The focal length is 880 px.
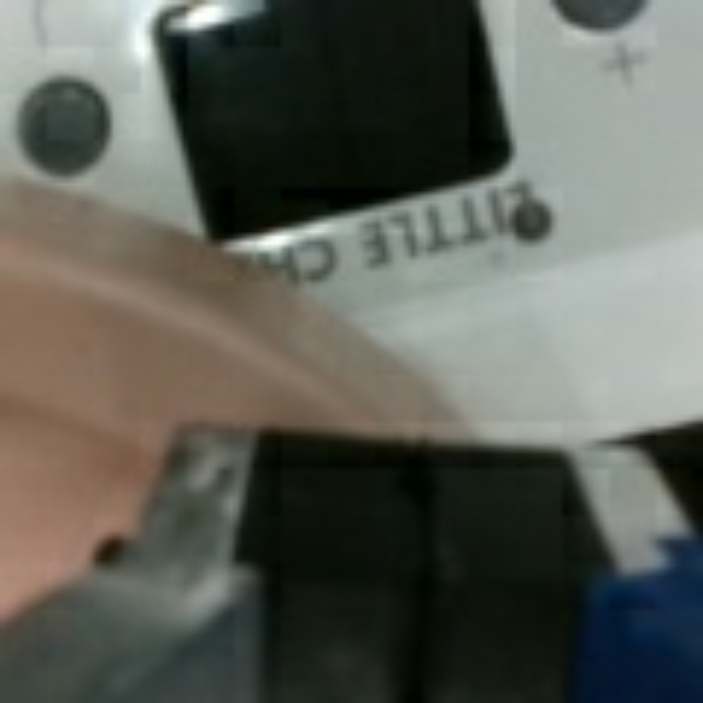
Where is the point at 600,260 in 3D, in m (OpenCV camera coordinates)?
(0.020, -0.011, 0.081)

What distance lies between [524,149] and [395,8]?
1.7 centimetres

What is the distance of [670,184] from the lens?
0.080 meters

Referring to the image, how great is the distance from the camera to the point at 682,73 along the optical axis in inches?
3.12

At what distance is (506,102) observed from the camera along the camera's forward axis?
8.0 centimetres

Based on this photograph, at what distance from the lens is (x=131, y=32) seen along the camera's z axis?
3.20 inches

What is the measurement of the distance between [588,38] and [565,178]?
1.2cm

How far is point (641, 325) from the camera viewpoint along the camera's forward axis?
0.267 ft

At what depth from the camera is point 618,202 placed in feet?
0.264

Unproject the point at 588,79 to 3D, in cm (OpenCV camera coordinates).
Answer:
(1.9, -2.7, 8.0)

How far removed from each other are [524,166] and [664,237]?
0.014 metres

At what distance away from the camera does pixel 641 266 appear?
3.19 inches

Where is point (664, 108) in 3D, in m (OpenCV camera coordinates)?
(0.025, -0.024, 0.080)

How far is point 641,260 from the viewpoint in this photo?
3.19 inches

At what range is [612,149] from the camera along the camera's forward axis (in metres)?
0.080

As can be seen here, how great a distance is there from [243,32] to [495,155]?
0.025 metres
